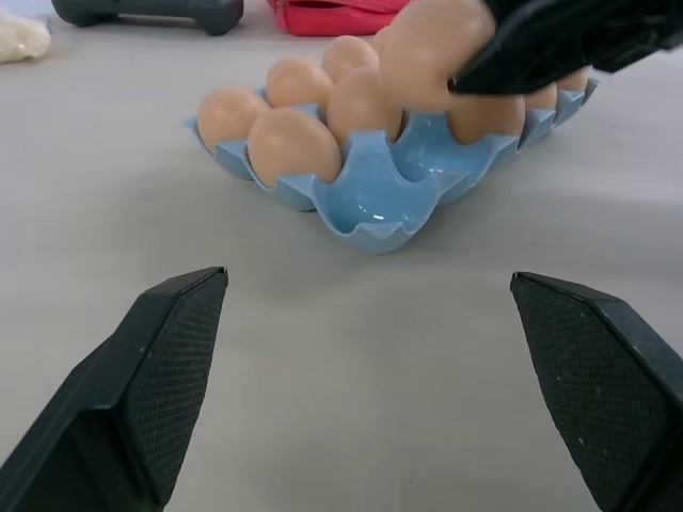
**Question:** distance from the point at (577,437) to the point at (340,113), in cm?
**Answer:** My estimate is 17.2 cm.

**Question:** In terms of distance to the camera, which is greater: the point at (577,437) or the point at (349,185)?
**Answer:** The point at (349,185).

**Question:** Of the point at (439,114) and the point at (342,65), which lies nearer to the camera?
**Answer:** Looks like the point at (439,114).

